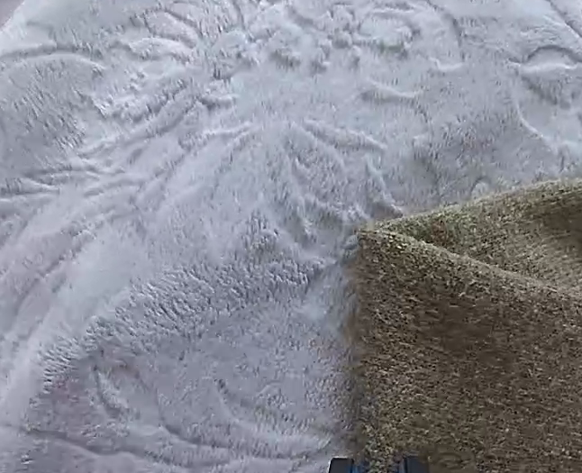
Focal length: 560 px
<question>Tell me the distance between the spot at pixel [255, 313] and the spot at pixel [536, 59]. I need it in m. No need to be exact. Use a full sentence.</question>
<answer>The straight-line distance between the spot at pixel [255, 313] and the spot at pixel [536, 59] is 0.12 meters.</answer>
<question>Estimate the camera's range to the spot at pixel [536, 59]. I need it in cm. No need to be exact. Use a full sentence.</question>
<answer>The distance from the camera to the spot at pixel [536, 59] is 17 centimeters.</answer>
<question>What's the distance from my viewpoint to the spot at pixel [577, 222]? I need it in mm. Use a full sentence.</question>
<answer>The spot at pixel [577, 222] has a depth from the camera of 142 millimeters.</answer>
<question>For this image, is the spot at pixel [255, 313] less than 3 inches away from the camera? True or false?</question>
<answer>False</answer>
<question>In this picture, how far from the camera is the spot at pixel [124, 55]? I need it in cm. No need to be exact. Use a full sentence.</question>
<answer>From where the picture was taken, the spot at pixel [124, 55] is about 17 centimeters away.</answer>
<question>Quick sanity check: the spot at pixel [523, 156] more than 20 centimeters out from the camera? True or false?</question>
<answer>False</answer>
